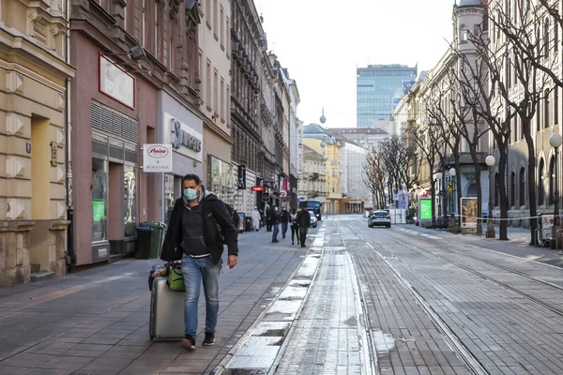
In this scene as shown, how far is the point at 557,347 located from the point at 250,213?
46162 mm

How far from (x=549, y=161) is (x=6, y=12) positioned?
1484 inches

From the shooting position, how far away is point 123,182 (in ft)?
69.6

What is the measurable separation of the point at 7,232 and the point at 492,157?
1206 inches

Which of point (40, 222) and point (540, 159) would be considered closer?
point (40, 222)

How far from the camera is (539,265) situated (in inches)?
778

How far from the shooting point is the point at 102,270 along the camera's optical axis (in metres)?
17.6

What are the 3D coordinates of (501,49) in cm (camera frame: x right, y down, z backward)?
(1557, -979, -5359)

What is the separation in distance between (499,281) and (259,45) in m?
50.9

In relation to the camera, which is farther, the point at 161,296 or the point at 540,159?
the point at 540,159

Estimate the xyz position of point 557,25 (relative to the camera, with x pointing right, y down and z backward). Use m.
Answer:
(14.71, -8.62, -40.31)

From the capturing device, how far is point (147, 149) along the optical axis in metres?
21.2

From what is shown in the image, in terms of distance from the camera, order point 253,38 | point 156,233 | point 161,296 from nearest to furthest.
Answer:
point 161,296, point 156,233, point 253,38

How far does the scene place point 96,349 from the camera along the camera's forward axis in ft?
26.2

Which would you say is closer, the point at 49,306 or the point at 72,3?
the point at 49,306

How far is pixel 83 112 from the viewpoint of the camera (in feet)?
57.5

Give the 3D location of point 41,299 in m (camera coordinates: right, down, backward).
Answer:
(-3.76, 1.76, -11.89)

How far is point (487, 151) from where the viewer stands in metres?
67.3

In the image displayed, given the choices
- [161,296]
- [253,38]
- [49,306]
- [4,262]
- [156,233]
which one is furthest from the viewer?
[253,38]

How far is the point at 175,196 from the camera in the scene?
97.9ft

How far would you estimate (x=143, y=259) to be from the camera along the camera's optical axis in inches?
839

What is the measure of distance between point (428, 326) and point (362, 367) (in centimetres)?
269

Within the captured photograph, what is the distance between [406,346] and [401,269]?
1045 cm
